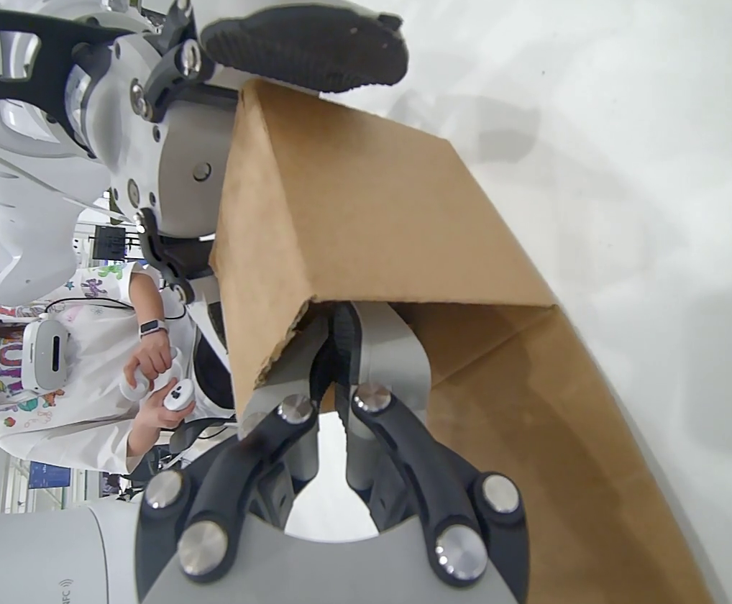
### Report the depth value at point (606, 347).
9.1 cm

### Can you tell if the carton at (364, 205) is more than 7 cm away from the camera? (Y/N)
Y

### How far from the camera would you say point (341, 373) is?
10.3 cm

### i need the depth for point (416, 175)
10.8 cm

